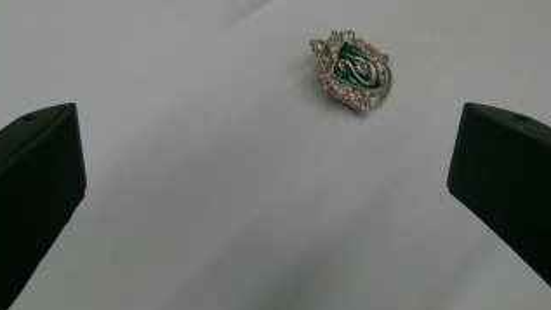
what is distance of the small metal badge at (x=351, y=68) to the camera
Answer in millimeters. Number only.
165
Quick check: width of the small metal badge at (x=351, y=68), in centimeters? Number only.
4.0
